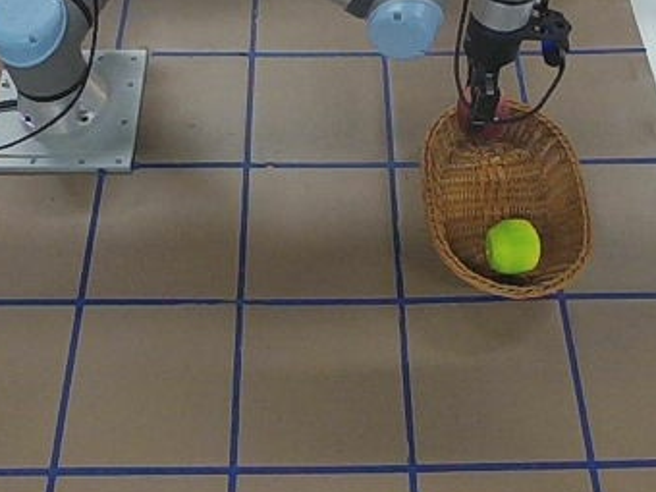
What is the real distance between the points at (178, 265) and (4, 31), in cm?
42.1
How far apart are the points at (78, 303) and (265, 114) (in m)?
0.440
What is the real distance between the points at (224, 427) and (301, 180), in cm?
40.8
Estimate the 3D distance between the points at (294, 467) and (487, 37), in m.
0.615
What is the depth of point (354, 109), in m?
1.241
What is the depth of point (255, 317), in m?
1.053
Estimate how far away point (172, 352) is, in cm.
102.8
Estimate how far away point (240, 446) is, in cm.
96.3
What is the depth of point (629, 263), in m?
1.088
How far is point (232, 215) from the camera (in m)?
1.136
